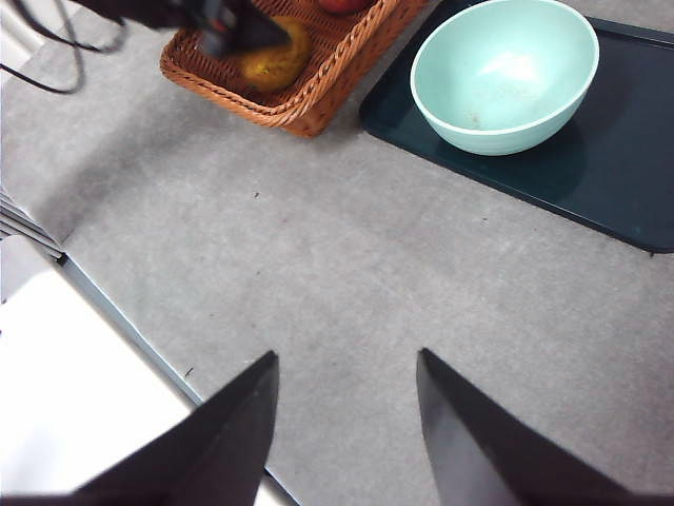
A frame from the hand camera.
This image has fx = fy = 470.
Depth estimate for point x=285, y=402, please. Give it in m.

Depth: 0.329 meters.

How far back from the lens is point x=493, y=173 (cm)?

34.8 centimeters, roughly.

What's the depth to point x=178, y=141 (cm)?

It's about 48.4 centimeters away.

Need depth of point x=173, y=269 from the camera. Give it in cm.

41.3 centimeters from the camera.

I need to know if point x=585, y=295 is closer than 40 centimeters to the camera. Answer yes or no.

Yes.

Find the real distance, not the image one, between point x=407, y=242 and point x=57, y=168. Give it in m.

Estimated: 0.417 meters.

